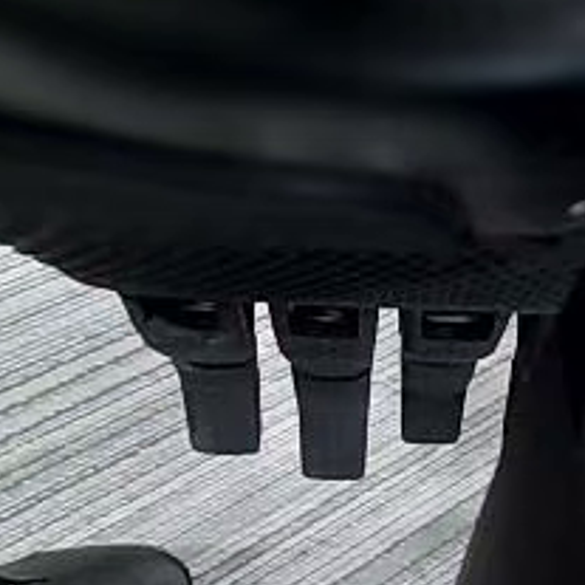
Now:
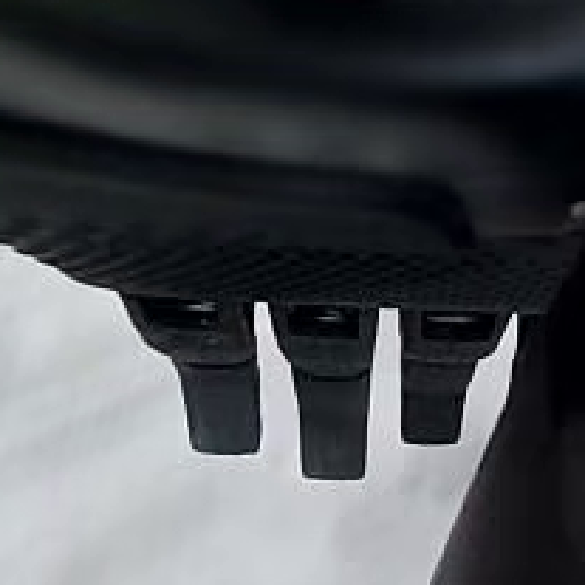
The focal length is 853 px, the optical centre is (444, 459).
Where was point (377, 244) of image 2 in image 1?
on the gripper
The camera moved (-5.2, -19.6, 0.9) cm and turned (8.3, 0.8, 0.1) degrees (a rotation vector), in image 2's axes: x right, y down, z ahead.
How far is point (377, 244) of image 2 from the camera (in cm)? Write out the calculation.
In image 1: it moves with the camera, so can't triangulate
Depth ≈ 6.9 cm
